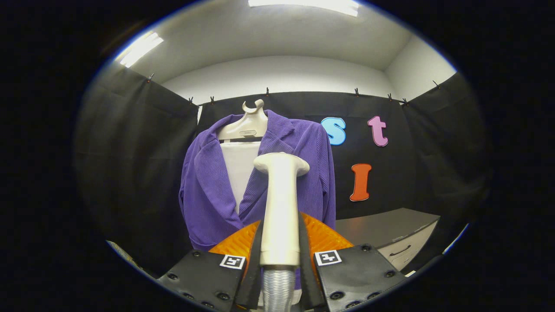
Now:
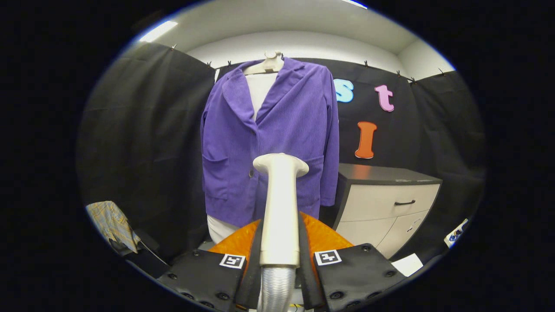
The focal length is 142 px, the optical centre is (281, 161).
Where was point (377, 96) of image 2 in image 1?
[370, 132]
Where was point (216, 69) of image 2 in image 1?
[198, 106]
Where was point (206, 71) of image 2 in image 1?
[187, 109]
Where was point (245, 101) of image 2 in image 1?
[224, 188]
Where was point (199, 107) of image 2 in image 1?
[181, 156]
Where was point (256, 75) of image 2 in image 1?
[234, 144]
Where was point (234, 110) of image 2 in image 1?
[212, 202]
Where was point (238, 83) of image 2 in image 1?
[212, 158]
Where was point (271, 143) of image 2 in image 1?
hidden
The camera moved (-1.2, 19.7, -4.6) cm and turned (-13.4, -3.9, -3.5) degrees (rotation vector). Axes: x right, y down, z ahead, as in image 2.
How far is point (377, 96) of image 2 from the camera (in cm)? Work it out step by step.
Same point in image 1: (370, 132)
Lens distortion: too large to triangulate
Depth ≈ 88.2 cm
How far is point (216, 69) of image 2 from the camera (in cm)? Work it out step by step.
Same point in image 1: (198, 106)
Lens distortion: too large to triangulate
Depth ≈ 115.1 cm
